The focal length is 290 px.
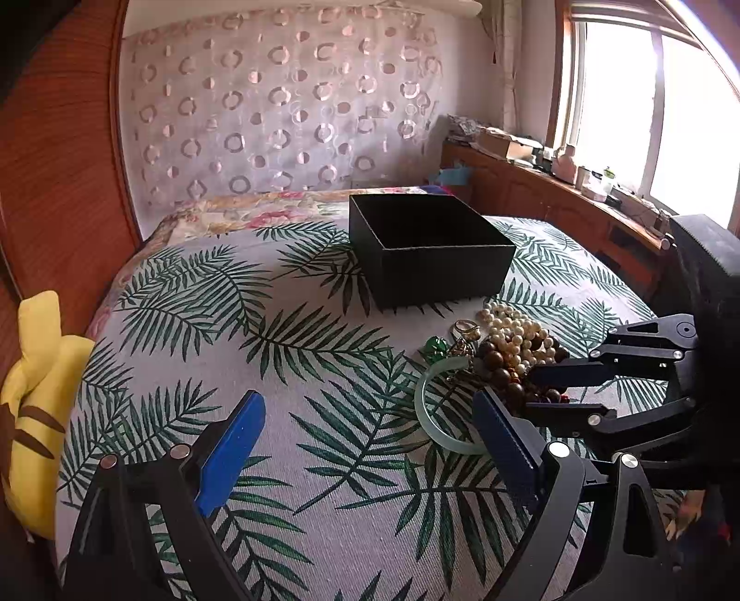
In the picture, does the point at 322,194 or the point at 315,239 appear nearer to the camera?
the point at 315,239

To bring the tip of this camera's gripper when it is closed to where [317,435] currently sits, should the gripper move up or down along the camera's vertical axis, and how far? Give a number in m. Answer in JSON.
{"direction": "down", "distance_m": 0.035}

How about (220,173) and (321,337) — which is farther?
(220,173)

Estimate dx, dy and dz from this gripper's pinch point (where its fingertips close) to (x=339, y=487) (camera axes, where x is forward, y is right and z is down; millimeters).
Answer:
(-2, -16, 55)

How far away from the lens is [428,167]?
2.052 m

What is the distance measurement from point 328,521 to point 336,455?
0.128 feet

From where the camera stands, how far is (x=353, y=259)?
29.4cm

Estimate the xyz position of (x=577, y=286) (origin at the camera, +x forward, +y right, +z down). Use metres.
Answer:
(0.292, 0.266, -0.036)

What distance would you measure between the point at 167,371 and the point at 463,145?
226.7 centimetres

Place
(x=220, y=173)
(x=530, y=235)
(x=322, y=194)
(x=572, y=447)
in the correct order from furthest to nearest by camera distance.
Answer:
(x=220, y=173) → (x=322, y=194) → (x=530, y=235) → (x=572, y=447)

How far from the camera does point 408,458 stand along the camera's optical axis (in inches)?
5.65

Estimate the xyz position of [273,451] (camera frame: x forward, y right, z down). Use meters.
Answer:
(0.141, -0.054, 0.077)

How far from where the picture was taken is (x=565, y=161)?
119.7 centimetres

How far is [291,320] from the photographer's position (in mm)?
222

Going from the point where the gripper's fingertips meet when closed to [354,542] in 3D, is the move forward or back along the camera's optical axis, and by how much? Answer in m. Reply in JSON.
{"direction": "back", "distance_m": 0.024}

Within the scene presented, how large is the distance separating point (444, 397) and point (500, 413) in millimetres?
87

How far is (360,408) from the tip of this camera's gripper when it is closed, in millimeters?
43

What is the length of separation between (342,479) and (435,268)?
0.165 meters

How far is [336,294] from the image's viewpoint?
0.248 meters

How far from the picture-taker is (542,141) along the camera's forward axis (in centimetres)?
146.5

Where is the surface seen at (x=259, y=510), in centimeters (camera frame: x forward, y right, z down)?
(11.4, -5.7, 10.1)

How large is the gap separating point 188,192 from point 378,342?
2.133 meters

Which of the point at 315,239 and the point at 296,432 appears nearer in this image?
the point at 296,432

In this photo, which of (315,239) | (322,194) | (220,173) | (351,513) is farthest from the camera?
(220,173)

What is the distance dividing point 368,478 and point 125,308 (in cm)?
28.7

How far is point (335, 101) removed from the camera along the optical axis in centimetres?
155.8

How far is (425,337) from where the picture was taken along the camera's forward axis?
21.5 cm
